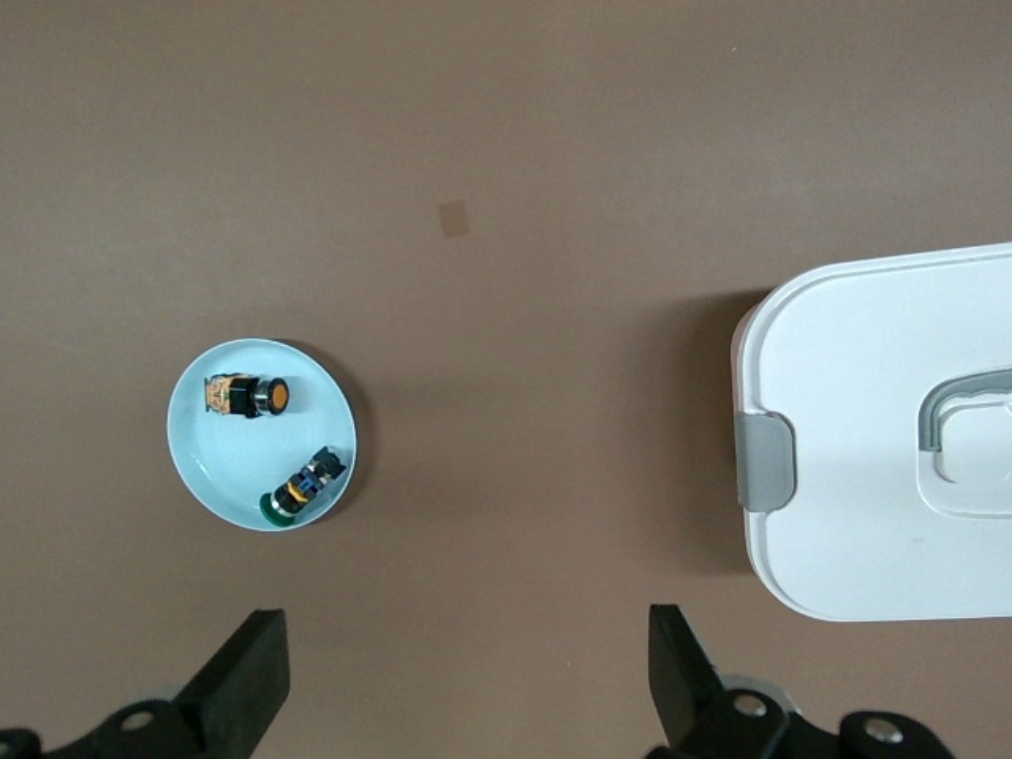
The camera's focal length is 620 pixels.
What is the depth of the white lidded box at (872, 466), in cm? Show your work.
Actual size ~ 23.4 cm
Edge pixels: (872, 260), (872, 620)
Apparent size = 620 - 260 = 360 px
Distance from the camera = focal length * actual size / apparent size = 620 * 23.4 / 360 = 40.3 cm
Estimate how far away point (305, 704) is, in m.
0.63
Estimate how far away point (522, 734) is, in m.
0.61
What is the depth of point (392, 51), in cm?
51.8
